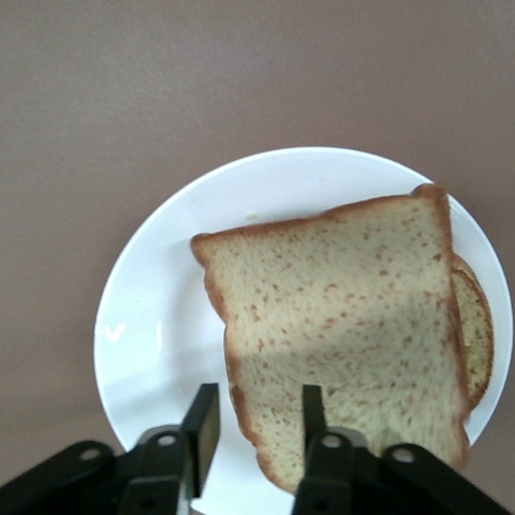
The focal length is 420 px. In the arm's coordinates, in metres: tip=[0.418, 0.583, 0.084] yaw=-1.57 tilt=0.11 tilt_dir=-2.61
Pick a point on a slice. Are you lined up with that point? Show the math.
Slice: pixel (336, 299)
Spot straight below the gripper: (262, 375)
Offset right in the image ≈ 0.034 m
Offset up in the image ≈ 0.036 m
Image right, in the arm's axes = (cos(yaw), sin(yaw)) = (cos(-1.57), sin(-1.57)) = (0.001, -1.000)
Image up, in the arm's axes = (-sin(yaw), cos(yaw)) = (1.000, 0.001)
Move = offset right × image right + offset up × image up = 0.034 × (0.001, -1.000) + 0.036 × (1.000, 0.001) = (0.036, -0.034) m
Goal = tip + move = (0.418, 0.583) + (0.036, -0.034) = (0.454, 0.549) m
Length of the move = √(0.036² + (-0.034)²) = 0.050 m
Lined up (within 0.02 m)? 0.050 ≥ 0.02, so no
